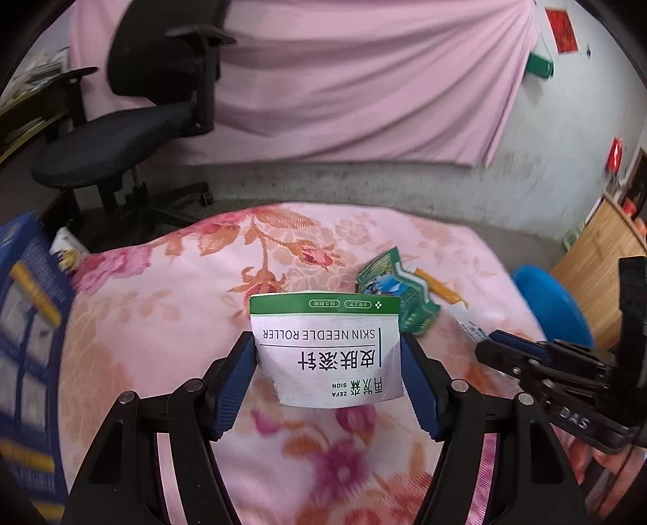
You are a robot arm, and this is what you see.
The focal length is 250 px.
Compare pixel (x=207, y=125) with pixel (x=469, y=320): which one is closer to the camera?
pixel (x=469, y=320)
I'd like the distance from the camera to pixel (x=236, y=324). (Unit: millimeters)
131
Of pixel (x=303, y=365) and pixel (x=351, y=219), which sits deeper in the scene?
pixel (x=351, y=219)
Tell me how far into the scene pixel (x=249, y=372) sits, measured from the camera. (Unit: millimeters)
97
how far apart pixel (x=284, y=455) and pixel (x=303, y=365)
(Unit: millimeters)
42
